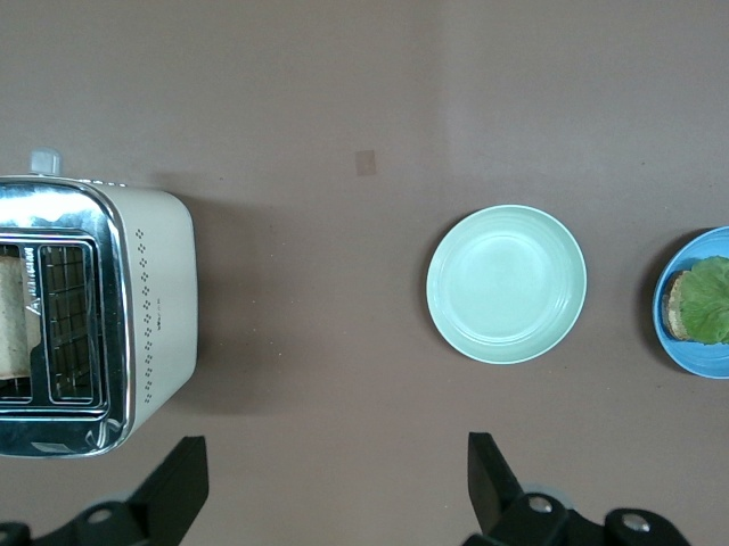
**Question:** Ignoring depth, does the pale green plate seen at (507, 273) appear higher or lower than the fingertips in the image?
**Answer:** The pale green plate seen at (507, 273) is higher in the image.

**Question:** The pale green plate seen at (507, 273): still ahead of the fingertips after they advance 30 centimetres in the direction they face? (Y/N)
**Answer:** Y.

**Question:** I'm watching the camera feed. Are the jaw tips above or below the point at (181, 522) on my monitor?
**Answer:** The jaw tips appear above the point at (181, 522) in the 2D image.

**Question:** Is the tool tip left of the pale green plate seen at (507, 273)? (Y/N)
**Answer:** Y.

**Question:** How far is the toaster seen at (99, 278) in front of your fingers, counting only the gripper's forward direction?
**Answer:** Approx. 21 centimetres.

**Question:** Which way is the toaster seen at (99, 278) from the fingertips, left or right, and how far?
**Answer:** Maybe 22 centimetres to the left.

